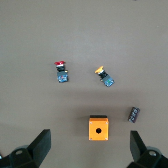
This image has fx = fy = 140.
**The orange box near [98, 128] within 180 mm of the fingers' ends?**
No

